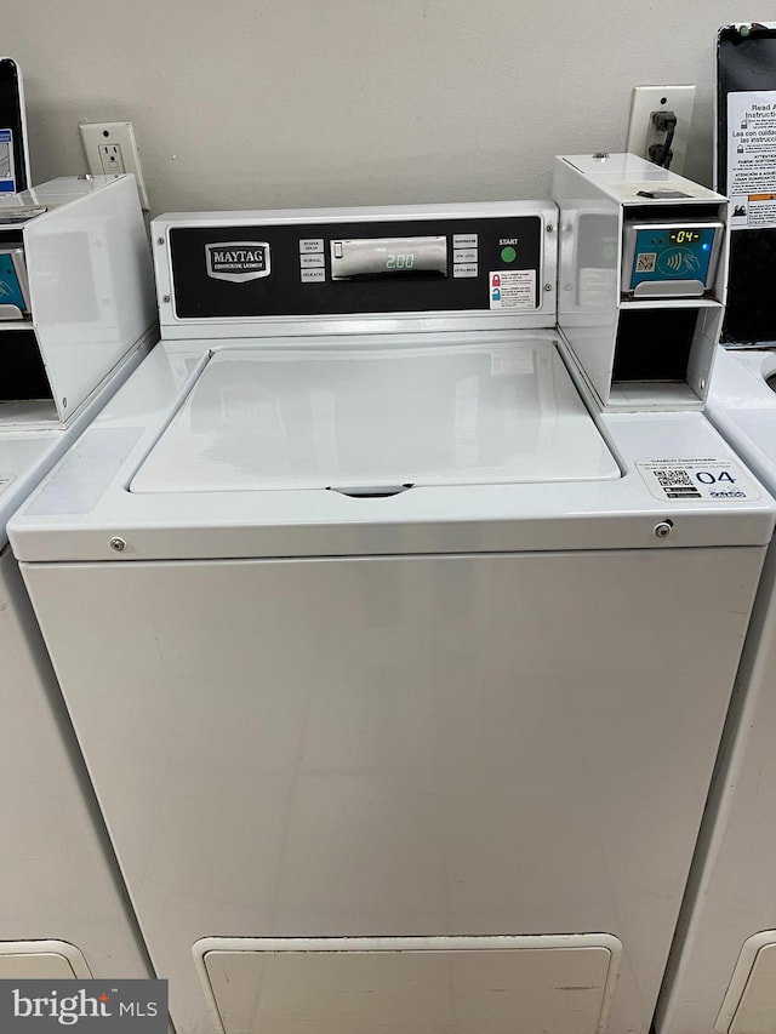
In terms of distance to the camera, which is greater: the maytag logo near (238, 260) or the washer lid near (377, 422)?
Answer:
the maytag logo
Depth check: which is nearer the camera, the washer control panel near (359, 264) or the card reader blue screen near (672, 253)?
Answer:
the card reader blue screen
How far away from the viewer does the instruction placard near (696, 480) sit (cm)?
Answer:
103.9 centimeters
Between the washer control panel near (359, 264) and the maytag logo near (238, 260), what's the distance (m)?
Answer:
0.145 meters
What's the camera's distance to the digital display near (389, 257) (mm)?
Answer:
1357 millimeters
